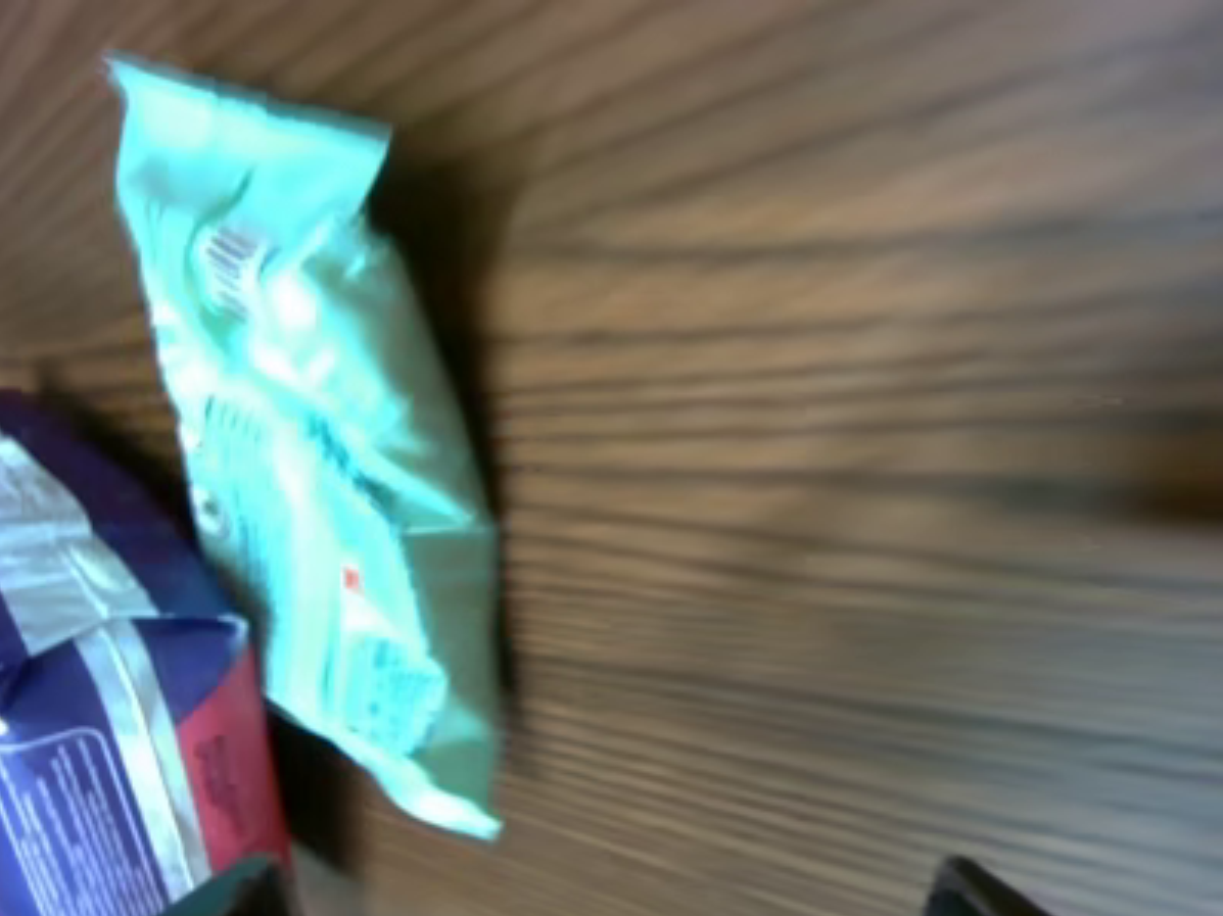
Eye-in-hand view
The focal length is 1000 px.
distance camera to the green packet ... 162 millimetres
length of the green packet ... 128 millimetres
